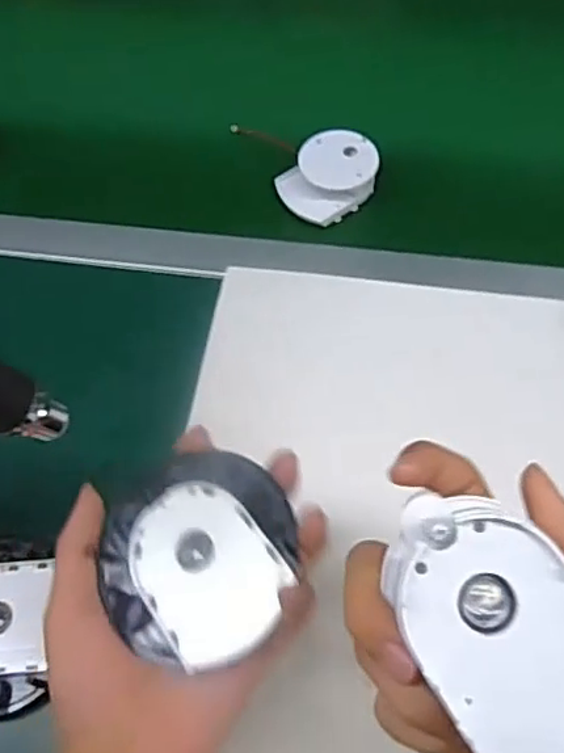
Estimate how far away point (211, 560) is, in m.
0.338
